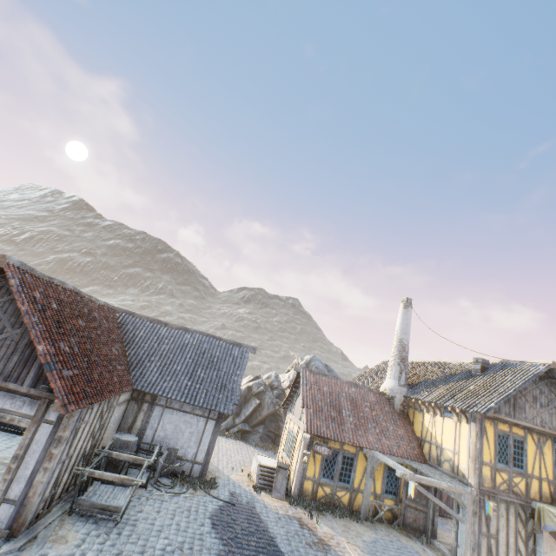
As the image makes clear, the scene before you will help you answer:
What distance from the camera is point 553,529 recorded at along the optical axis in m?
10.7

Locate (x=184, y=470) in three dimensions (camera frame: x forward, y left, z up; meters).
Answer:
(11.93, 4.01, -8.26)

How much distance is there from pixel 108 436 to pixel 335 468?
10217 millimetres

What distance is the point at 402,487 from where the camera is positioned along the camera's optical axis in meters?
13.8

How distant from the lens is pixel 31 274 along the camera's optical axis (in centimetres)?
804

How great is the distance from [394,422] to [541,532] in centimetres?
631

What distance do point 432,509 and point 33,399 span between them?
54.2 feet

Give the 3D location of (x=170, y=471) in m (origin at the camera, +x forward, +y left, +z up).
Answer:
(11.51, 4.44, -8.00)

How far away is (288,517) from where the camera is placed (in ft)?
36.4

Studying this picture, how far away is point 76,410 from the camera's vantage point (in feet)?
24.2

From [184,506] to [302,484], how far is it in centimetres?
567

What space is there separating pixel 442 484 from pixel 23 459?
46.5 ft

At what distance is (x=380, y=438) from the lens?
14336mm

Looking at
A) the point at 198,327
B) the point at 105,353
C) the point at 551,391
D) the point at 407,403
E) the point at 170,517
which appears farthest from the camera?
the point at 198,327

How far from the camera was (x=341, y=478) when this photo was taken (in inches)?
526

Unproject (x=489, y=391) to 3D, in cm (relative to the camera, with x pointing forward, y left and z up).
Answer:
(1275, -970, -520)

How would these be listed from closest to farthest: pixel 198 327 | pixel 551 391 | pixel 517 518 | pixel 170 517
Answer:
pixel 170 517
pixel 517 518
pixel 551 391
pixel 198 327

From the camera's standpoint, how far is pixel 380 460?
1367 cm

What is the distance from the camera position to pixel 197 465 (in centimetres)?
1209

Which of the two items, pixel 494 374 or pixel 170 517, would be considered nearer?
pixel 170 517

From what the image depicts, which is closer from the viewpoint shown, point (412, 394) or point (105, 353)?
point (105, 353)

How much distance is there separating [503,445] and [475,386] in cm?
251

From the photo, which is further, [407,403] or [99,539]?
[407,403]
